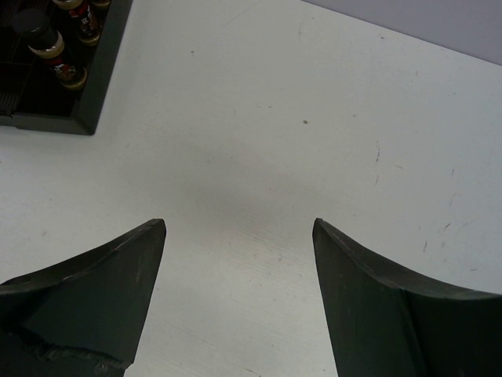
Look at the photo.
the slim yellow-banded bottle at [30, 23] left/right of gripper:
Left.
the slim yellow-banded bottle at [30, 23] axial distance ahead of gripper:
11.3 inches.
